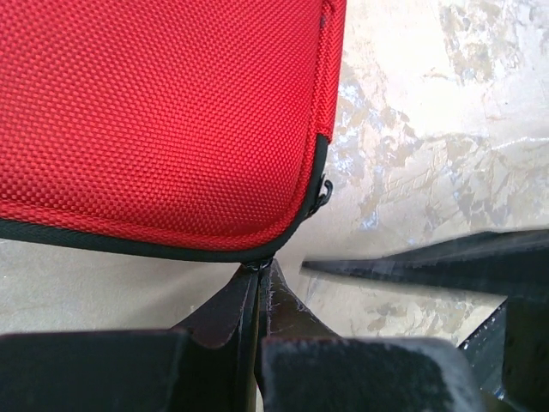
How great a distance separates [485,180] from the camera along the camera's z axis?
1.092 ft

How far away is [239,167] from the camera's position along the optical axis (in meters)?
0.106

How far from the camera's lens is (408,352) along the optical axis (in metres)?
0.033

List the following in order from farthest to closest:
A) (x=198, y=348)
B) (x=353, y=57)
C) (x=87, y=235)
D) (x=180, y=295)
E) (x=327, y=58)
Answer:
(x=353, y=57)
(x=180, y=295)
(x=327, y=58)
(x=87, y=235)
(x=198, y=348)

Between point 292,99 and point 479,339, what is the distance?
11.88 inches

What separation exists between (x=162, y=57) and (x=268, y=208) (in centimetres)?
5.6

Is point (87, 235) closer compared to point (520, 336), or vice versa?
point (87, 235)

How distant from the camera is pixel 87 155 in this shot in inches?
3.47

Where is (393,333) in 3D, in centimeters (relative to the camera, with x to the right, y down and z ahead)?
(8.8, 9.7, 25.9)

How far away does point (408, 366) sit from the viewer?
32 mm

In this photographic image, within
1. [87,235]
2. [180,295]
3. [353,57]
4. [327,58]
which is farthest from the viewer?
[353,57]

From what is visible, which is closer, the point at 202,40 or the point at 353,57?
the point at 202,40

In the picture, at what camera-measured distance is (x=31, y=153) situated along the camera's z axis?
0.082 meters

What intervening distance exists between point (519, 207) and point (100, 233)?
1.340 ft

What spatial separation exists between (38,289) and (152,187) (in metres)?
0.110

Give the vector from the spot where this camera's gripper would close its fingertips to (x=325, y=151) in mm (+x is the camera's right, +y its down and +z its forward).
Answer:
(26, -47, -18)

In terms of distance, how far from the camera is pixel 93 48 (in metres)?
0.090

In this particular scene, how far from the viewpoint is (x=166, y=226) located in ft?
0.319

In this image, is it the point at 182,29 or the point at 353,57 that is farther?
the point at 353,57

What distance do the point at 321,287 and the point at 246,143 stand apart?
0.494 ft

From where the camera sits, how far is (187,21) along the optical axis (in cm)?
10.2

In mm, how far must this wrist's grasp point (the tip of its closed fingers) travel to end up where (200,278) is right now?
61

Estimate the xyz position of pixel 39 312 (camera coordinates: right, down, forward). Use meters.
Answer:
(-0.114, 0.049, 0.157)

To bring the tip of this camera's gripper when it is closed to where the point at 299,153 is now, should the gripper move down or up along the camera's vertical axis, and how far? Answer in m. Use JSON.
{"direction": "up", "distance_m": 0.044}

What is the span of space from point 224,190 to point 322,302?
0.502 feet

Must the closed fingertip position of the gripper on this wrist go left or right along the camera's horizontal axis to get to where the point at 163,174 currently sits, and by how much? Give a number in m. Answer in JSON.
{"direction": "left", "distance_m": 0.025}

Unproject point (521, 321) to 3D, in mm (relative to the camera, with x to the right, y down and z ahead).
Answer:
(87, 41, 120)
